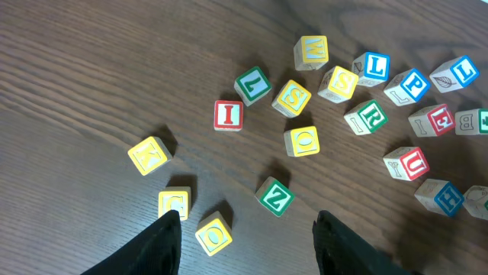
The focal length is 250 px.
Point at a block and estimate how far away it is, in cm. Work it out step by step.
Pixel: (214, 233)
Edge pixels: (200, 243), (227, 224)
Apparent span = sqrt((227 - 200)**2 + (243 - 224)**2) = 33 px
Physical span ~ 3.3 cm
Distance = focal length * physical span / apparent span = 250 * 3.3 / 33 = 25.0 cm
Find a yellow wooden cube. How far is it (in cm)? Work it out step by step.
Pixel: (149, 155)
Edge pixels: (135, 164), (164, 145)
Apparent span = sqrt((164 - 135)**2 + (164 - 145)**2) = 35 px
Physical span ~ 3.5 cm
Distance = focal length * physical span / apparent span = 250 * 3.5 / 35 = 25.0 cm
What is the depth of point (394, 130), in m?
0.316
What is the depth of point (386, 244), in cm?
30.8
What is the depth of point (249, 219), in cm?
29.1
